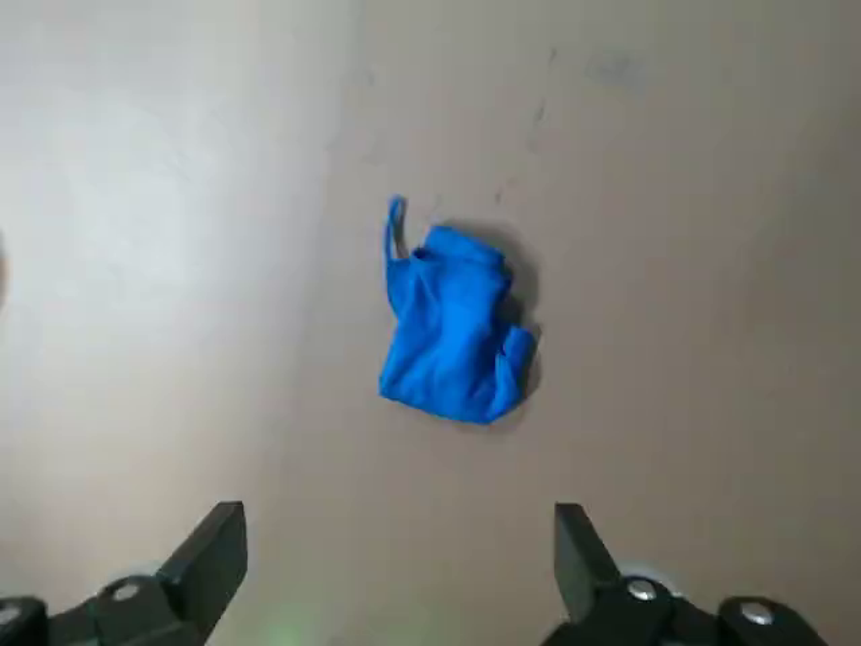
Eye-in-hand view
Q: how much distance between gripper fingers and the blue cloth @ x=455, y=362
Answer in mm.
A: 231 mm
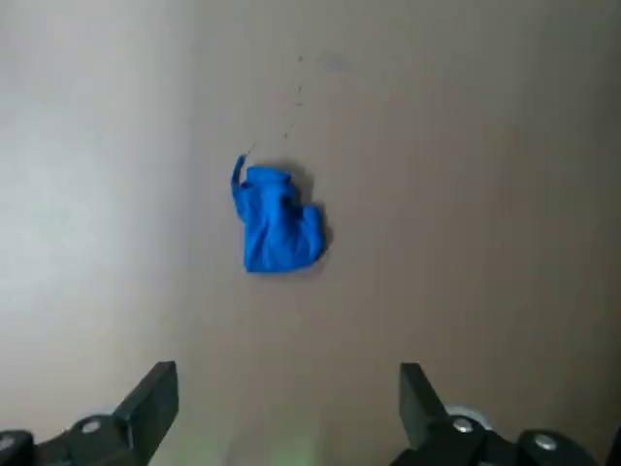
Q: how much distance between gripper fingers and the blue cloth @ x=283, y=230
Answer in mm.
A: 344 mm
